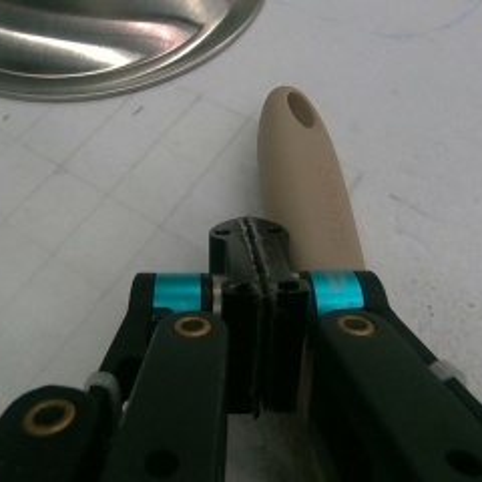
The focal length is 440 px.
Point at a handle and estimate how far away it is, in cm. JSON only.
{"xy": [306, 195], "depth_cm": 9.0}
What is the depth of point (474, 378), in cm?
9.9
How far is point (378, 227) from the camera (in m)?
0.12
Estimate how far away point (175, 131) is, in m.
0.14
